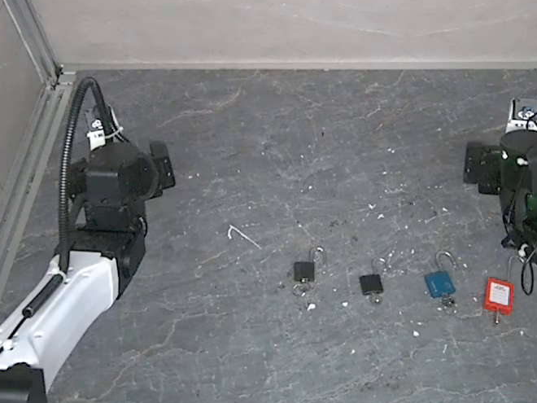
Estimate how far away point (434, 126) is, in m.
1.141
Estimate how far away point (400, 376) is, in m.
0.845
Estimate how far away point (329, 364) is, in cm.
85.6
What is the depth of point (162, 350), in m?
0.870
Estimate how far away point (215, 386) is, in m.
0.836
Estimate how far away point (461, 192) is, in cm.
104.5
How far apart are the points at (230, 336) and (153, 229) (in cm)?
22.9
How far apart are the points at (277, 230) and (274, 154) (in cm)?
16.0
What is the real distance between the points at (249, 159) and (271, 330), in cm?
32.1
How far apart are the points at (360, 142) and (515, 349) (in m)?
0.433
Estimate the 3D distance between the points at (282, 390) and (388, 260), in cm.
25.9
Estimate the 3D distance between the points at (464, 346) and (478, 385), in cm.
5.5
